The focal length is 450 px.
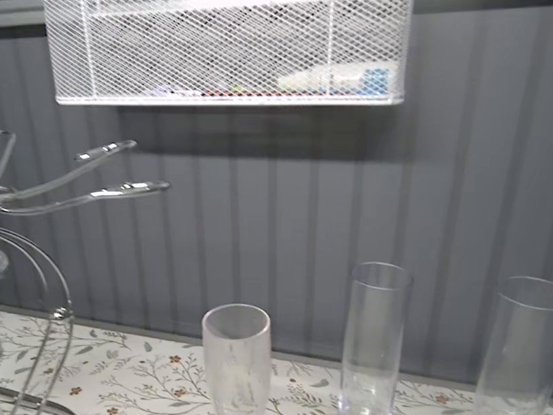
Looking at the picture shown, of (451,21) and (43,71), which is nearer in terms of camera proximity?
(451,21)

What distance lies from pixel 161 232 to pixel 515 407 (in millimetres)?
516

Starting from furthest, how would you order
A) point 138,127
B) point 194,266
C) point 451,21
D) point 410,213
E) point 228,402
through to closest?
point 194,266
point 138,127
point 410,213
point 451,21
point 228,402

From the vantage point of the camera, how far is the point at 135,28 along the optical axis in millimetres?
488

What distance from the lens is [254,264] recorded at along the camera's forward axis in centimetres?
67.2

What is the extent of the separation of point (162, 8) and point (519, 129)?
1.337ft

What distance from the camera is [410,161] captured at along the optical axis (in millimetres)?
581

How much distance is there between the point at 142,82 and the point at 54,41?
11.8cm

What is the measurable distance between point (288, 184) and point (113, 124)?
0.275 meters

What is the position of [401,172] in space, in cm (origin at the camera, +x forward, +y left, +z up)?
(58.8, -14.9, 3.7)

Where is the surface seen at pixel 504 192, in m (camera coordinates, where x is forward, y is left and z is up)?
(0.566, -0.261, 0.012)

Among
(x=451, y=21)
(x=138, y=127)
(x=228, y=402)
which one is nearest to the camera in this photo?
(x=228, y=402)

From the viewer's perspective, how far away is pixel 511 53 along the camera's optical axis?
20.78 inches

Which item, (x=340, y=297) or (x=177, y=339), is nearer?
(x=340, y=297)

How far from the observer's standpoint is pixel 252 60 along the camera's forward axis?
482mm

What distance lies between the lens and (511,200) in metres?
0.568

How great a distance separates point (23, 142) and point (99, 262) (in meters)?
0.220

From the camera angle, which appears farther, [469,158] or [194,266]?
[194,266]

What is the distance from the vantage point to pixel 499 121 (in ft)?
1.797

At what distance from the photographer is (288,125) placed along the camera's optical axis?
604mm

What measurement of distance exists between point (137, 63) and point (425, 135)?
1.117 ft

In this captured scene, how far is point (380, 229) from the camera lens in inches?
24.16

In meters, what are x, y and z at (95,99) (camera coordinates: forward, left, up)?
(0.510, 0.210, 0.113)
